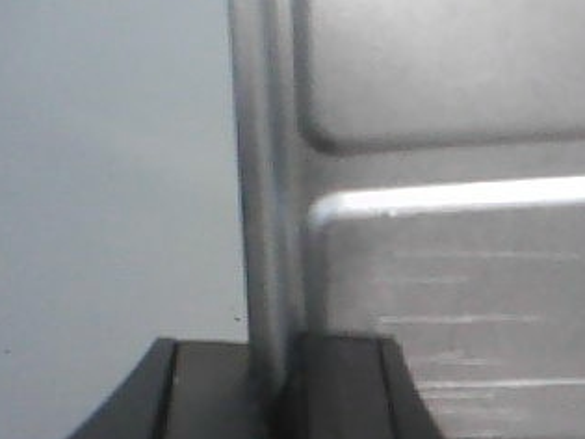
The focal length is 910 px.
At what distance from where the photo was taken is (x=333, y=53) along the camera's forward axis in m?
0.110

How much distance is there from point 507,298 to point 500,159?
0.020m

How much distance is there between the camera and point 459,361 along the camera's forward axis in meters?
0.128

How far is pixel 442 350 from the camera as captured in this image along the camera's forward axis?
0.416ft

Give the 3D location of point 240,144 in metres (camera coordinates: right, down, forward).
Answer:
(-0.006, -0.009, 0.108)

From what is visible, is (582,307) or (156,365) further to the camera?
(582,307)

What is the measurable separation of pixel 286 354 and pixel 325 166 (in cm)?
2.4

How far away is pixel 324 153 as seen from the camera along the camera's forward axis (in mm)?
115

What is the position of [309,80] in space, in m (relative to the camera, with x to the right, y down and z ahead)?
(0.002, -0.017, 0.111)

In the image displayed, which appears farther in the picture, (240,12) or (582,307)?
(582,307)

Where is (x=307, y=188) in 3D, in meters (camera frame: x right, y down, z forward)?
(0.002, -0.004, 0.116)

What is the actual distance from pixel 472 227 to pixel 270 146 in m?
0.031

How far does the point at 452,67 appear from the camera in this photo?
11.2 centimetres

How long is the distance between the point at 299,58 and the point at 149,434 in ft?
0.157

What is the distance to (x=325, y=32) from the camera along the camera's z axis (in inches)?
4.33

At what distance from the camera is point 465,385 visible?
13.0cm

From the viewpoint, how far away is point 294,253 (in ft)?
0.378

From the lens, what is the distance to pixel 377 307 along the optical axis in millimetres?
123

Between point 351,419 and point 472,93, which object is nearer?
point 351,419

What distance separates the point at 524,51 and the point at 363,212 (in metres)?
0.028
